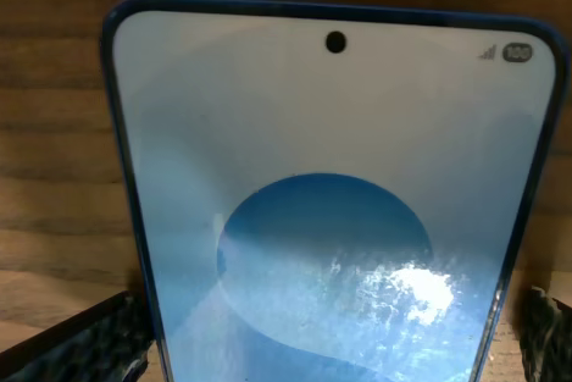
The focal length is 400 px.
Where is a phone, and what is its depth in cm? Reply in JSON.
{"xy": [334, 128], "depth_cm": 6.7}
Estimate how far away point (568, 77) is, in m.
0.071
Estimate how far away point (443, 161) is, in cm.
7.1
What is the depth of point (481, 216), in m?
0.076
